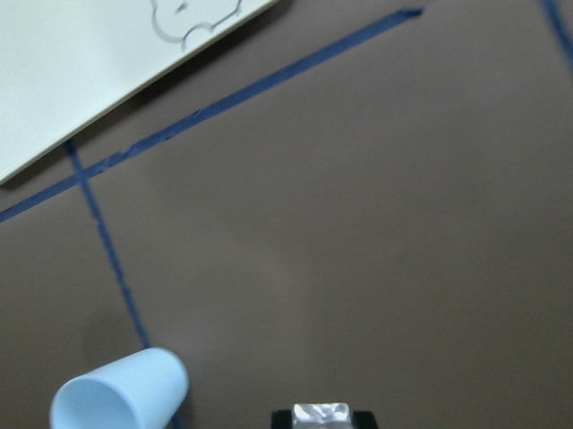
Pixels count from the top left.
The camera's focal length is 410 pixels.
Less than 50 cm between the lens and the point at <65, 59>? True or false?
True.
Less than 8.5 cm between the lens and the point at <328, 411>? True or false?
False.
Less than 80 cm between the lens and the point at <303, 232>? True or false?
True.
